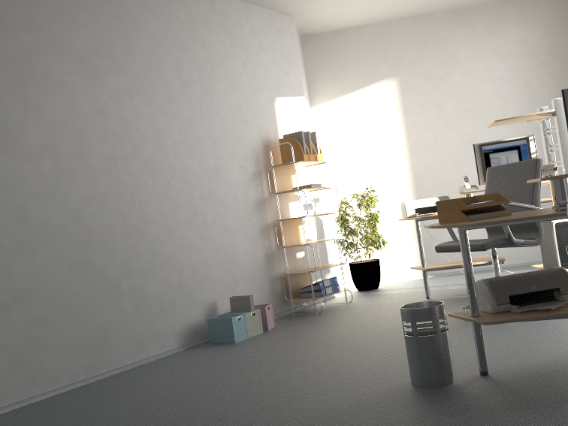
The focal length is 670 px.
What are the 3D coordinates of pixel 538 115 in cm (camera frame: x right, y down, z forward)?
(217, -84, 578)

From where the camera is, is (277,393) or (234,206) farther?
(234,206)

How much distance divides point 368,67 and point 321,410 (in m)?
5.48

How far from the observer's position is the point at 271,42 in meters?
6.64

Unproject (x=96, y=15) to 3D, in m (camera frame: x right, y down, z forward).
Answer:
(-1.35, -1.43, 4.75)

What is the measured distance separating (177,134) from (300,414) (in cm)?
295

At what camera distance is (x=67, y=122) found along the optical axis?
4.42 metres

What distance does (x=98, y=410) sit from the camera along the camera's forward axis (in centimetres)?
352

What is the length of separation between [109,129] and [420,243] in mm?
2898

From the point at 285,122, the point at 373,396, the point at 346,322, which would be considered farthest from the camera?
the point at 285,122

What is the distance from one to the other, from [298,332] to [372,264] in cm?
221

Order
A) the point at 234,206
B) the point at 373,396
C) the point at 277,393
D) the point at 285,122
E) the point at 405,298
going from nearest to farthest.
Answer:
the point at 373,396 → the point at 277,393 → the point at 234,206 → the point at 405,298 → the point at 285,122

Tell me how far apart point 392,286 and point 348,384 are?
3980mm

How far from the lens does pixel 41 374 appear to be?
13.2 feet

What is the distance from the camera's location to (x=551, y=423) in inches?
96.3

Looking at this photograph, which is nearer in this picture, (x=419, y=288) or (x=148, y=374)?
(x=148, y=374)

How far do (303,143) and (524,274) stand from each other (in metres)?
3.23

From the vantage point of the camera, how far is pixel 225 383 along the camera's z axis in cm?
376

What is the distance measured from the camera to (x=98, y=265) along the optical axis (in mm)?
4484

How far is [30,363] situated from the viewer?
13.0 ft

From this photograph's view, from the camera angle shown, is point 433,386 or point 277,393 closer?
point 433,386

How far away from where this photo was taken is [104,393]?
3.92m

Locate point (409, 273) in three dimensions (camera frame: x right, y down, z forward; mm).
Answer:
(1438, 696, 7699)
